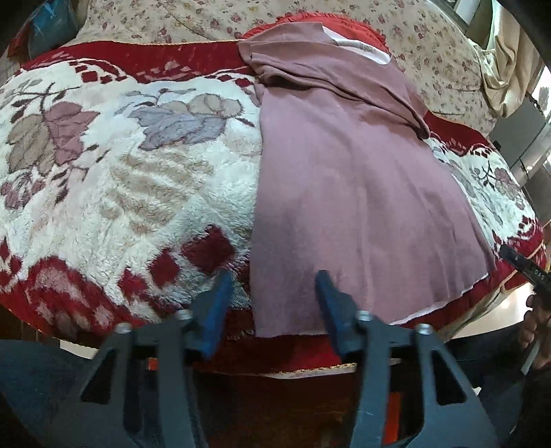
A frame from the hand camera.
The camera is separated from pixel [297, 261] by 13.3cm.
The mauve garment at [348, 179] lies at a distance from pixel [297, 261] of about 9.7cm.
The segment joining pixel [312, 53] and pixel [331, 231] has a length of 31.0cm.
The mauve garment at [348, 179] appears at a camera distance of 18.2cm.
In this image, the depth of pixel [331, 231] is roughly 15.0cm.
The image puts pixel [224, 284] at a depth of 10.4cm.
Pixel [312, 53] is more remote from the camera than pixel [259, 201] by 11.7cm.
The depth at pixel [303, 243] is 14.0cm.
